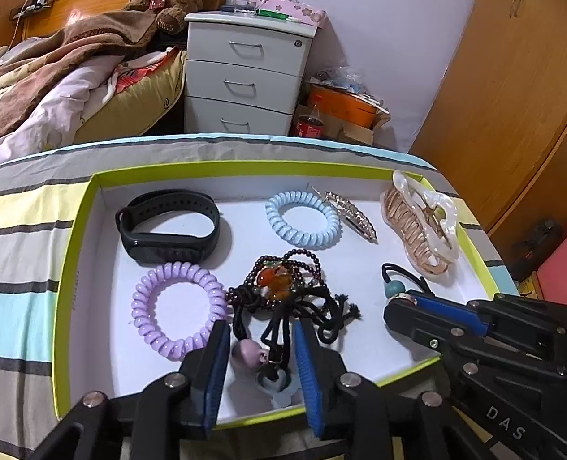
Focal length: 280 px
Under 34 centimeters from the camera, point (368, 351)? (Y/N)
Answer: Y.
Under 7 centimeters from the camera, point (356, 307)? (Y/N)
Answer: N.
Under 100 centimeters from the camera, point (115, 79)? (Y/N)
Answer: Y.
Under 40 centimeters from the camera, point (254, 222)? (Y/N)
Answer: Y.
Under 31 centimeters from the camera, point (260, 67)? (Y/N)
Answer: N.
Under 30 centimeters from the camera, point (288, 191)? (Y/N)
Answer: Y.
